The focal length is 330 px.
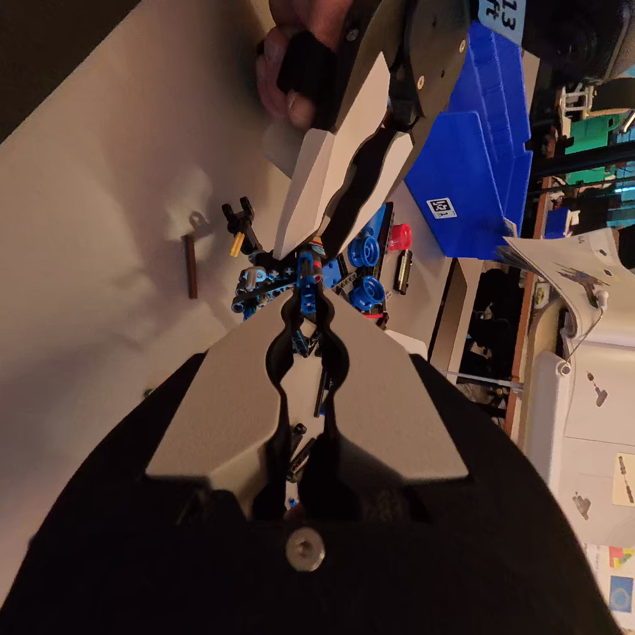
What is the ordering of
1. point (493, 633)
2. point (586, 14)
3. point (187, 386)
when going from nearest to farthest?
point (493, 633) < point (187, 386) < point (586, 14)

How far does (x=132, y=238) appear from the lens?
0.586 ft

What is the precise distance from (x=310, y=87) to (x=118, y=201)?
4.45 inches

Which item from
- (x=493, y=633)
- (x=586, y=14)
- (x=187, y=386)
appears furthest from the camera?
(x=586, y=14)

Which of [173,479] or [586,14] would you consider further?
[586,14]

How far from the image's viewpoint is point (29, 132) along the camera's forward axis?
0.468ft

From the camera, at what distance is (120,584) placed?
0.044m

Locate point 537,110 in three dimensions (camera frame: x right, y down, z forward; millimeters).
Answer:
(1418, -1342, 2206)

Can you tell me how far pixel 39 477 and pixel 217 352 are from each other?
5.31 inches

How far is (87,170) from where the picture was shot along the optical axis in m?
0.160

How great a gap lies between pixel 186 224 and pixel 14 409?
12.8 centimetres

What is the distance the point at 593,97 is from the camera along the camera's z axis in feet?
8.095

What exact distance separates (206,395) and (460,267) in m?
0.645

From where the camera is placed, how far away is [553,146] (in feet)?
7.102

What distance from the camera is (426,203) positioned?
1.502 ft

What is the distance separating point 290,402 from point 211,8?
0.929 feet

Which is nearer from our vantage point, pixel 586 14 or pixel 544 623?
pixel 544 623

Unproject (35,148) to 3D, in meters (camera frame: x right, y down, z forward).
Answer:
(-0.127, -0.075, 0.144)

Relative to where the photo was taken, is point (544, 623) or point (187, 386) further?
point (187, 386)

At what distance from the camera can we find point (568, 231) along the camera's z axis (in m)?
2.078

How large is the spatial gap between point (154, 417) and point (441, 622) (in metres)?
0.064

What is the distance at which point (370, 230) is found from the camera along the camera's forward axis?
35.7cm

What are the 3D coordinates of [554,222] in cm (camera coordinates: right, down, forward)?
(145.5, -58.5, 209.1)
